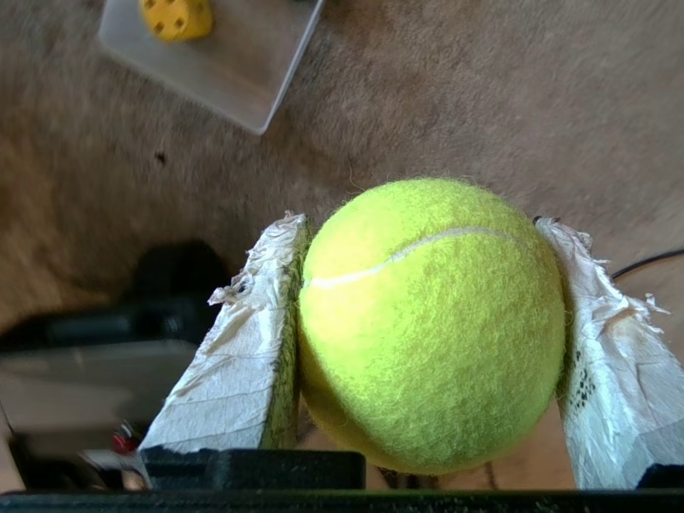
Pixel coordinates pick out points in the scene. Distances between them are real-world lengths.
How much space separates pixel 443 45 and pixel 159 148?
0.37 m

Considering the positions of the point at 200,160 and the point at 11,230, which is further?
the point at 11,230

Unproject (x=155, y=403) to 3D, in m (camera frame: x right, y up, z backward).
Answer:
(-0.177, -0.141, -0.454)

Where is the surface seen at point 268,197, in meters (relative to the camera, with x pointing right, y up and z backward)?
(-0.096, 0.076, -0.611)

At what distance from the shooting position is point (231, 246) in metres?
0.66

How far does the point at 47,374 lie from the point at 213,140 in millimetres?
309

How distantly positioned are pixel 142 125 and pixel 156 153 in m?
0.04

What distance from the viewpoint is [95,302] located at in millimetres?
745

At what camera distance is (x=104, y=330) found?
17.51 inches

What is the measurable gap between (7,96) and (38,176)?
10.2 centimetres

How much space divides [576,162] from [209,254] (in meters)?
0.48

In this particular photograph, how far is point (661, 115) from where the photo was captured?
1.588 ft

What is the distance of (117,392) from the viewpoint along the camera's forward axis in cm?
45.3

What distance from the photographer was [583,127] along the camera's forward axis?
50.4cm

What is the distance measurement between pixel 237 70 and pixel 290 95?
65 mm

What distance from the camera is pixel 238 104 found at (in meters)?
0.55

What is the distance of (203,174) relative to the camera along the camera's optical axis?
0.61 meters

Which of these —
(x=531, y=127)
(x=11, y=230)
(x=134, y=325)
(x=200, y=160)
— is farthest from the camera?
(x=11, y=230)

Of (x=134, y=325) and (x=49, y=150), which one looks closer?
(x=134, y=325)

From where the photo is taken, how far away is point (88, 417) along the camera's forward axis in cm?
47.9

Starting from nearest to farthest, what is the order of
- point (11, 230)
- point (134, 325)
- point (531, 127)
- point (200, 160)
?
point (134, 325) → point (531, 127) → point (200, 160) → point (11, 230)

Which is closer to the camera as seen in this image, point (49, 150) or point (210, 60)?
point (210, 60)

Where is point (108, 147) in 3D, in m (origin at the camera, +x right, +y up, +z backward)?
(-0.296, 0.139, -0.612)
